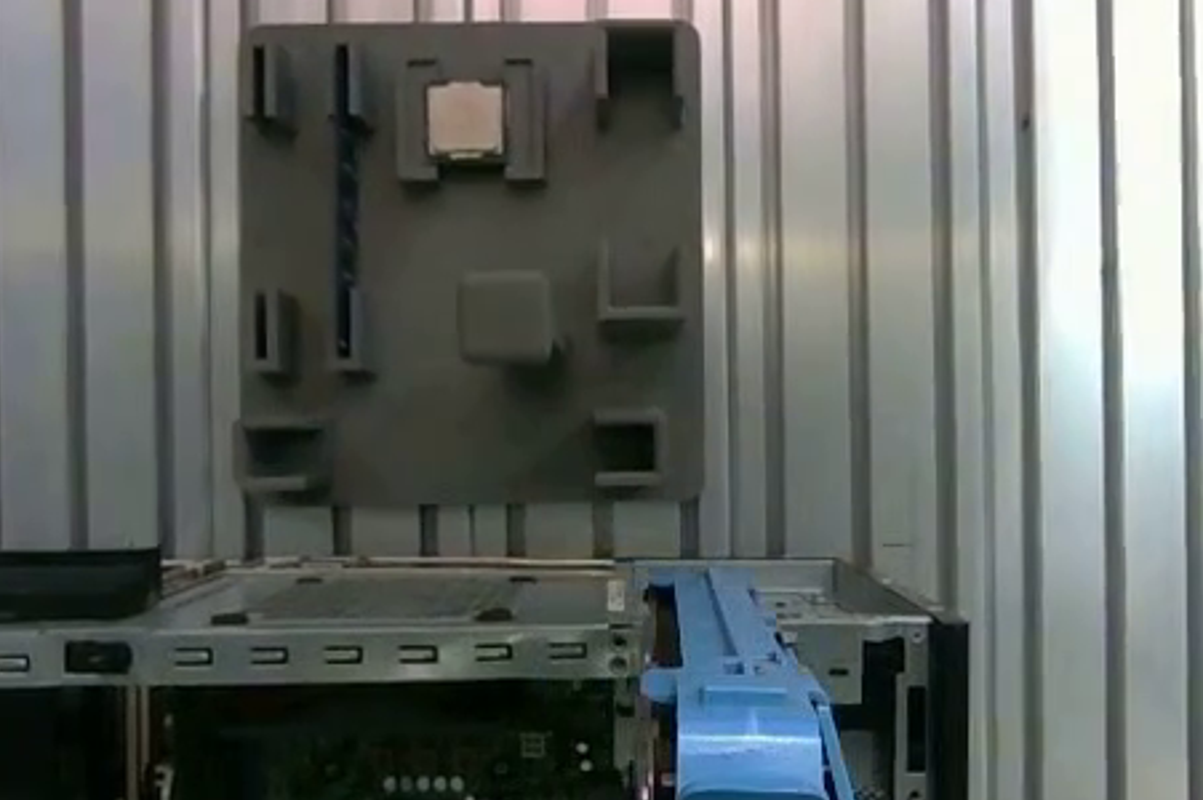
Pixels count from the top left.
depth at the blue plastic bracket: 4.8 inches.
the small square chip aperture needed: 1.3 inches.
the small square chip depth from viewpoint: 18.3 inches.
